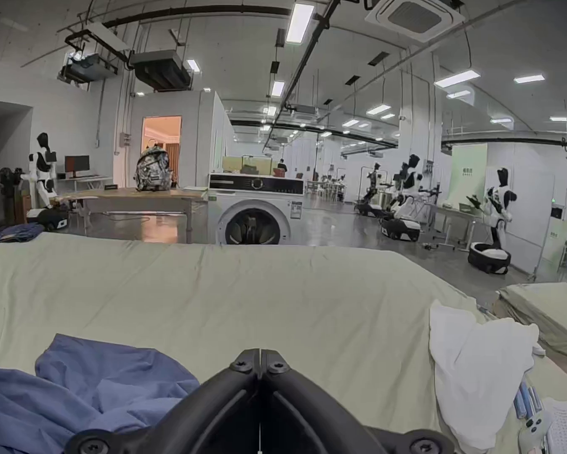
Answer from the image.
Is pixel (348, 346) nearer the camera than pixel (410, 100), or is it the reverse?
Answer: pixel (348, 346)
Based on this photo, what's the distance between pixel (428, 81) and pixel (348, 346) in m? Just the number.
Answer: 7.82
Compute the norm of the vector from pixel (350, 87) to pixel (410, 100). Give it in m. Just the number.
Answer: 3.05
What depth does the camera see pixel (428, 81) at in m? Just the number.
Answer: 5.33
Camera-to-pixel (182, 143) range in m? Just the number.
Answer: 5.75
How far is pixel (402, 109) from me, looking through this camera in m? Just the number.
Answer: 6.04
